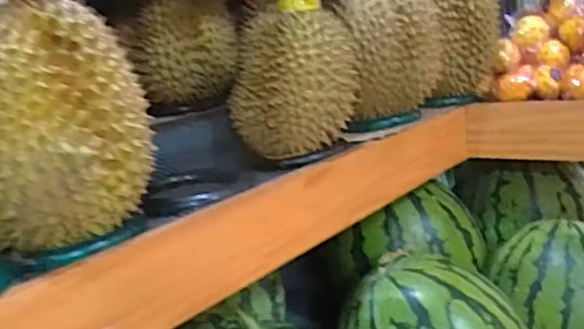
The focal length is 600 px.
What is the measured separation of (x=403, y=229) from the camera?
1.070 metres

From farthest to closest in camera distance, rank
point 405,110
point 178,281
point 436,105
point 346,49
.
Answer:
point 436,105, point 405,110, point 346,49, point 178,281

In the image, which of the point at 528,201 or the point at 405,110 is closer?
the point at 405,110

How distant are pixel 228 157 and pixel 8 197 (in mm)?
417

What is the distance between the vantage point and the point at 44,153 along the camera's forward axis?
498mm

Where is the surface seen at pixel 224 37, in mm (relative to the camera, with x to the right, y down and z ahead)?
(-106, -199, 943)

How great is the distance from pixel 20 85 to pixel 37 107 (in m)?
0.022

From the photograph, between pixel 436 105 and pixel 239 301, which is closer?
pixel 239 301

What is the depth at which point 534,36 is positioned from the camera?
1.142 metres

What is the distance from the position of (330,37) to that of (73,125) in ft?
1.252

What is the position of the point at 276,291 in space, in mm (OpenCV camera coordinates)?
(-25, 205, 972)

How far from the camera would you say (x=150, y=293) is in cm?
57.7

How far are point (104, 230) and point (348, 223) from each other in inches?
15.14

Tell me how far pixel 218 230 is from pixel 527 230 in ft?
2.037

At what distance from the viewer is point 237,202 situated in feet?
2.164

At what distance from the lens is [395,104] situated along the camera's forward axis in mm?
990

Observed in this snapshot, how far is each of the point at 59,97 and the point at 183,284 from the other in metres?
0.218

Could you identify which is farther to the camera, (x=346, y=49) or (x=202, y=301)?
(x=346, y=49)

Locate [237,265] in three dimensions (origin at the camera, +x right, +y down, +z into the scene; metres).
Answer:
(-0.059, 0.112, 0.665)

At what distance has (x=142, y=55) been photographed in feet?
2.952

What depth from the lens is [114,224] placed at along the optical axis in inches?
23.07

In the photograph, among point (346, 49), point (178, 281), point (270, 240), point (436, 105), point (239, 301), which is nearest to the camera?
point (178, 281)

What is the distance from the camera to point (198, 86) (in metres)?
0.956
